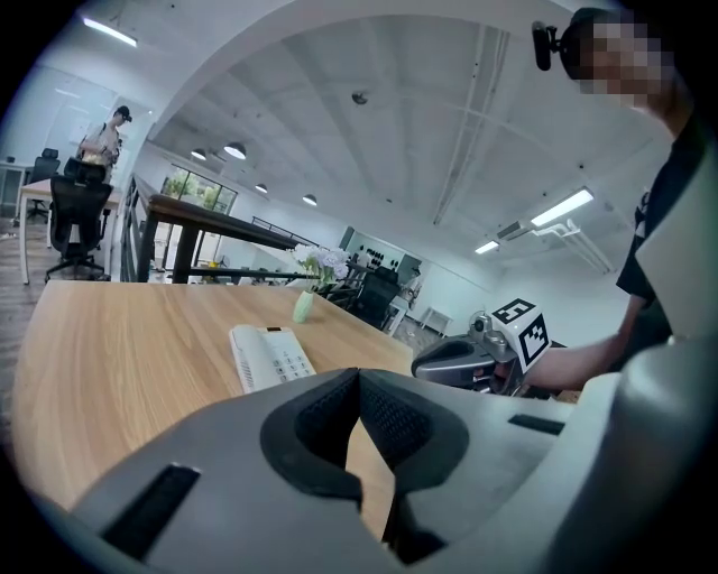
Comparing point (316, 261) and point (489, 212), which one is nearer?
point (316, 261)

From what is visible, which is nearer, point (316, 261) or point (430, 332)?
point (316, 261)

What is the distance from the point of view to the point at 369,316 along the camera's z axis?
232.8 cm

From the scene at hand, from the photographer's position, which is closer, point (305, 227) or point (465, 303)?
point (465, 303)

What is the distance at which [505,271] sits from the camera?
4508 millimetres

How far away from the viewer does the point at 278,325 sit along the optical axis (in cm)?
54.2

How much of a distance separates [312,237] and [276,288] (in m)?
5.50

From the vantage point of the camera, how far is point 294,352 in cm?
37.2

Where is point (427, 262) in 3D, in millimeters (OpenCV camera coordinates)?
(2327, -793, 5355)

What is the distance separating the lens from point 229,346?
1.110ft

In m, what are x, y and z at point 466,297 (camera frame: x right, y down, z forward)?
(3.474, 0.350, 4.902)

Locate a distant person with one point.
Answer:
(103,135)

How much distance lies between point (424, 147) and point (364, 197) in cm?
322.6

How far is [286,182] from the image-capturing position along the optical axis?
5.59 m

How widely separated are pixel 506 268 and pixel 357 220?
5.25 meters

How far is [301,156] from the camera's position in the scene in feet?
13.58

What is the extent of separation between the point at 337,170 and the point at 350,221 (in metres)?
1.70

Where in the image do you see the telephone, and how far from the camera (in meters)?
[269, 357], 0.306 meters

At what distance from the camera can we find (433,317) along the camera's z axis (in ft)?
16.78
